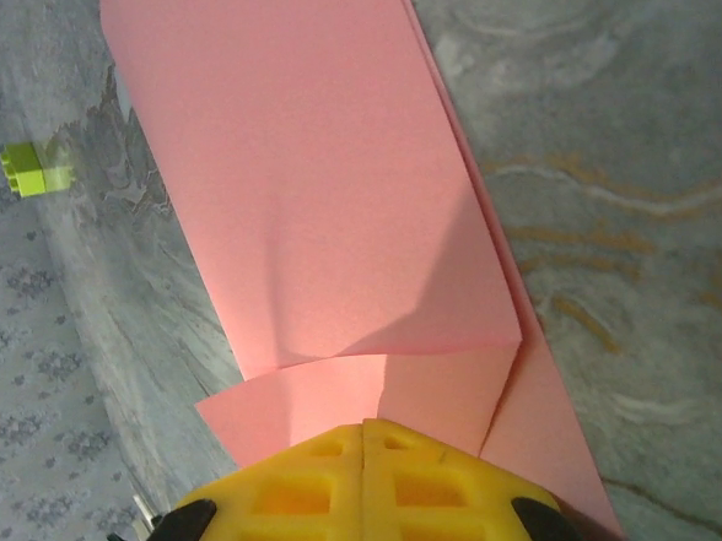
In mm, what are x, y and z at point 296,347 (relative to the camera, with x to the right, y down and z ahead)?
(-15, 18, 112)

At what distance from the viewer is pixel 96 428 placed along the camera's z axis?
25.72 inches

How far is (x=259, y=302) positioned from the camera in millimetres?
121

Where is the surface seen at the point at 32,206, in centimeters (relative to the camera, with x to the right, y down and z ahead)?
(-43.0, -8.4, 61.8)

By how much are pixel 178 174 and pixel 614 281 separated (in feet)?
0.408

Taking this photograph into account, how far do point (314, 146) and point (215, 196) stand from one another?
0.050m

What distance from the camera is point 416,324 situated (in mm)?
76

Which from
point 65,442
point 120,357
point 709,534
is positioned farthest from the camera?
point 65,442

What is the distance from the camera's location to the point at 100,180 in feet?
0.759

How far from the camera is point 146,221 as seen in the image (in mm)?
184

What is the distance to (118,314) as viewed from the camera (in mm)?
309

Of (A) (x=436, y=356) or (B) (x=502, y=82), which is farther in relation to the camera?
(A) (x=436, y=356)

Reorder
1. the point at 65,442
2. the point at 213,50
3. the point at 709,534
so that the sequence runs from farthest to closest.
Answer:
1. the point at 65,442
2. the point at 213,50
3. the point at 709,534

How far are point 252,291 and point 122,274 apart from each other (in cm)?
16.9

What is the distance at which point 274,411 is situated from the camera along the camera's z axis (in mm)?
124

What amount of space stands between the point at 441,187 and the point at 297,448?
0.159ft

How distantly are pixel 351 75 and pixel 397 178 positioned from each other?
0.055 feet

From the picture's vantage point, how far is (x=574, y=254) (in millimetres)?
52

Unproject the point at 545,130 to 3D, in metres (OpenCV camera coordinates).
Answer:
(0.019, -0.015, 0.050)

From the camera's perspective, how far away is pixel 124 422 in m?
0.490

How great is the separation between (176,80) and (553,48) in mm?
103

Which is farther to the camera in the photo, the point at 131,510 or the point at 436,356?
the point at 131,510

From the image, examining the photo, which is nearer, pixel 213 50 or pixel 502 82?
pixel 502 82
